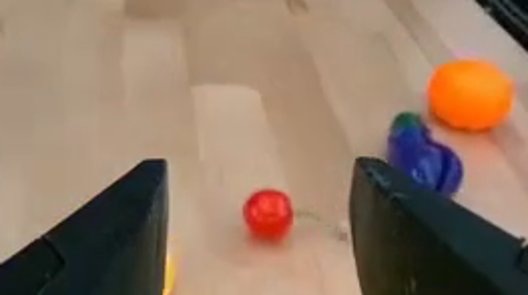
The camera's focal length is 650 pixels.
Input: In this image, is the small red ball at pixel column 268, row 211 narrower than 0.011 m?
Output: no
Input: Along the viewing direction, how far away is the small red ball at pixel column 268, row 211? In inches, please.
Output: It's about 12.5 in away.
